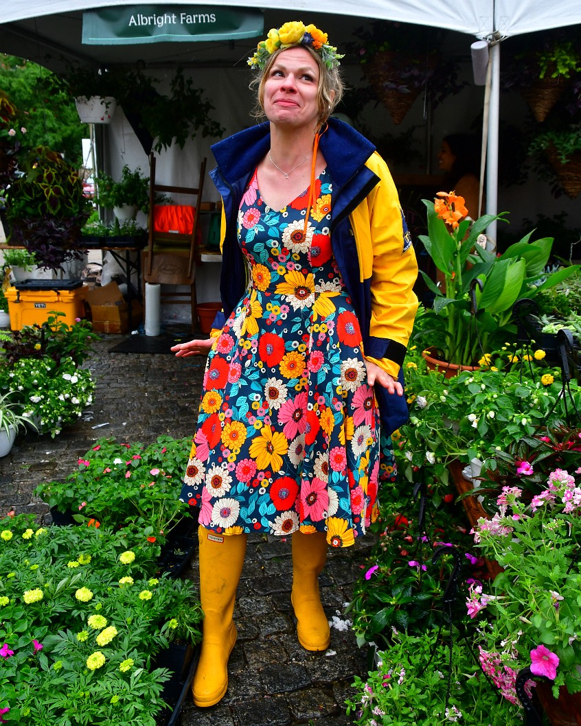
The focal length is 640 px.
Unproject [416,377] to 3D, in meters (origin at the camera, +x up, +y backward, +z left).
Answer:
(-0.05, -2.41, -0.48)

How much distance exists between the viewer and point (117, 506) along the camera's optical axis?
102 inches

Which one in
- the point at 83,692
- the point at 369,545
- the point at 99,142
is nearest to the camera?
the point at 83,692

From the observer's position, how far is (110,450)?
2.95 meters

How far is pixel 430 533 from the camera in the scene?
6.95 feet

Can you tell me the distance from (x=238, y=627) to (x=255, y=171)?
1.62 metres

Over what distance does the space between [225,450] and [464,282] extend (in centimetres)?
140

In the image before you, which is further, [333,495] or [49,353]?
[49,353]

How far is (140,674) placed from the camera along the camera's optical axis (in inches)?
66.2

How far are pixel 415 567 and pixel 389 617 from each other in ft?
0.63

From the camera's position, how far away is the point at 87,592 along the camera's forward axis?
185 centimetres

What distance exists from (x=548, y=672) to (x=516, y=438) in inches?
29.9

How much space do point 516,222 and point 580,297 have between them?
3.16m

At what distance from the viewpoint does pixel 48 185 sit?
5.80m

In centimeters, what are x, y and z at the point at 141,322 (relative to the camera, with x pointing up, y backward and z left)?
(45, -705, 165)

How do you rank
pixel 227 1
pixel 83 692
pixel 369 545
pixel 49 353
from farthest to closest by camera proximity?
pixel 49 353 > pixel 227 1 > pixel 369 545 > pixel 83 692

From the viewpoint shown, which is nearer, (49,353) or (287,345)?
(287,345)

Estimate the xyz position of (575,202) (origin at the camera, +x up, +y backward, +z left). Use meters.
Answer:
(1.53, -6.06, -2.71)

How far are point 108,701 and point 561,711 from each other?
42.5 inches

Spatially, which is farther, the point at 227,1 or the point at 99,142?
the point at 99,142

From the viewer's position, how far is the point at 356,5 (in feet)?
10.7

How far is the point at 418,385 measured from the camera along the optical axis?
7.86ft

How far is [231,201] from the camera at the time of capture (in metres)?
1.93
